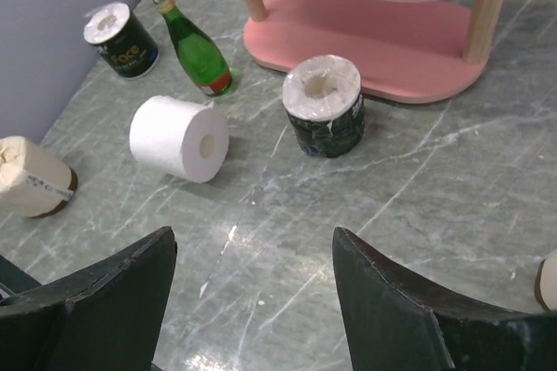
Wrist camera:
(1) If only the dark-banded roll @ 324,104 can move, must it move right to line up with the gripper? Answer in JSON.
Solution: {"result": false}
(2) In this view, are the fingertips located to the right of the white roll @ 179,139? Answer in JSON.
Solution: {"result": true}
